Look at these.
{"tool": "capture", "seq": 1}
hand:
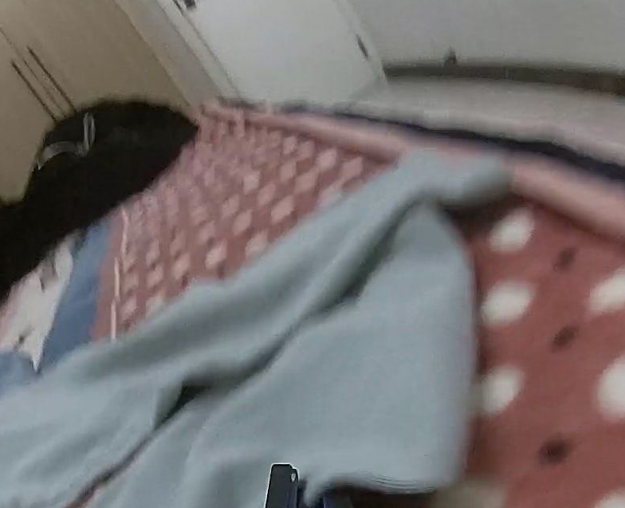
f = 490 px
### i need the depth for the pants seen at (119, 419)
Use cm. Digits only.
22.1

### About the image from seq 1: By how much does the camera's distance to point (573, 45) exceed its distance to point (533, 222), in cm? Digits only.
123.0

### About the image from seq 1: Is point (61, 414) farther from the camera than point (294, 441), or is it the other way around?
point (61, 414)

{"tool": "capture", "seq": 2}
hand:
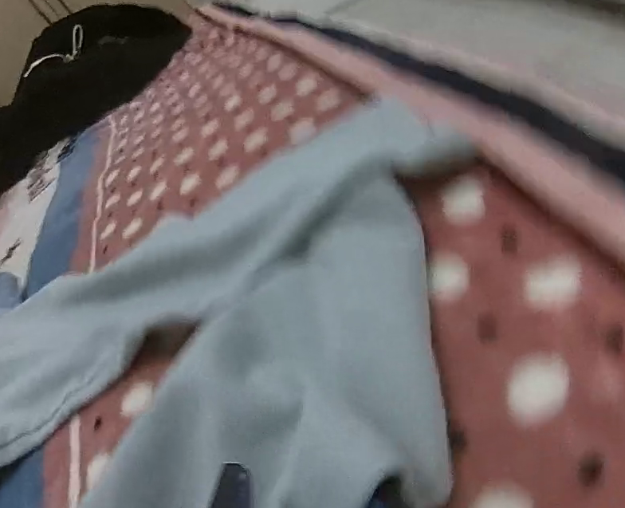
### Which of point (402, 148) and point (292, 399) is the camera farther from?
point (402, 148)

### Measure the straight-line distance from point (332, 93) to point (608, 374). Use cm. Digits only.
28.3

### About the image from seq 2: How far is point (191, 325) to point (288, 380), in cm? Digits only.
8.1

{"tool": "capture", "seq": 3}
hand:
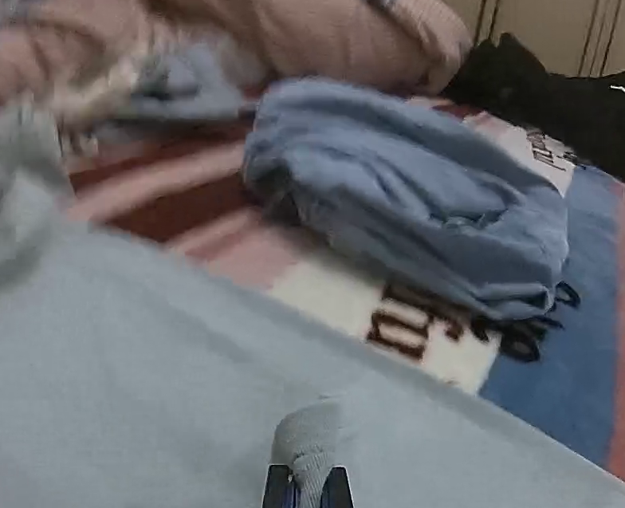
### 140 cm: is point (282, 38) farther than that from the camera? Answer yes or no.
No

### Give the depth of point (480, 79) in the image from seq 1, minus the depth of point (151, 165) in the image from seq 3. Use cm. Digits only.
154.5

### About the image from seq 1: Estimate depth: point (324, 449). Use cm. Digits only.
13.9

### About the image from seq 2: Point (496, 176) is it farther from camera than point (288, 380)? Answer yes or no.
Yes

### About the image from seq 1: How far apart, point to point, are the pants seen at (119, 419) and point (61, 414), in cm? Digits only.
6.4

